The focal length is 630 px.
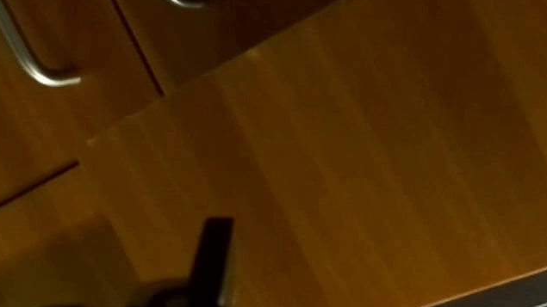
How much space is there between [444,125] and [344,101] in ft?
0.117

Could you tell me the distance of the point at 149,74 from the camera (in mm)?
359

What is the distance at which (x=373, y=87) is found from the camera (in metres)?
0.219

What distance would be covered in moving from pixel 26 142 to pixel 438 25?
28.1 cm

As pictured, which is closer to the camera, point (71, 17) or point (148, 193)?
point (148, 193)

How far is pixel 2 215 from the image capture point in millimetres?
411

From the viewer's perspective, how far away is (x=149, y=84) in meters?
0.360

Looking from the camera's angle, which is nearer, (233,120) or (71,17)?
(233,120)

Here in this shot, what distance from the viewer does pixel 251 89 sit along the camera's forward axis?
0.772ft

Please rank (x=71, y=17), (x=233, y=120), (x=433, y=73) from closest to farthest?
(x=433, y=73) → (x=233, y=120) → (x=71, y=17)

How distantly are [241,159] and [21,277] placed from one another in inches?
9.59

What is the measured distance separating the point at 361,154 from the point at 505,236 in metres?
0.057

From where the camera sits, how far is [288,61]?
0.227m

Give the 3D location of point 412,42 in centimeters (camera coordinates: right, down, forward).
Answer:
(4.6, -3.7, 21.1)

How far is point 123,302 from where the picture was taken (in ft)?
1.281

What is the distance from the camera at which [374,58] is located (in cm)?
21.7

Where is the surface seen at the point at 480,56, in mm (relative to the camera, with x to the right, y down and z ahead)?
(67, -32, 204)

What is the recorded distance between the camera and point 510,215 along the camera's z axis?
21.2 cm

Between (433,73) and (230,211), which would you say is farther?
(230,211)

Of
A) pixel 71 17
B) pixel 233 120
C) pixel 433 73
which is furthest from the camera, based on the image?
pixel 71 17

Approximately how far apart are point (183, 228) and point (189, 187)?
1.9cm

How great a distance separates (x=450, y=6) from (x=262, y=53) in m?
0.067

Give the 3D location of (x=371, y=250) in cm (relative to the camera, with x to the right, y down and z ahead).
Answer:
(3.7, 3.6, 23.2)
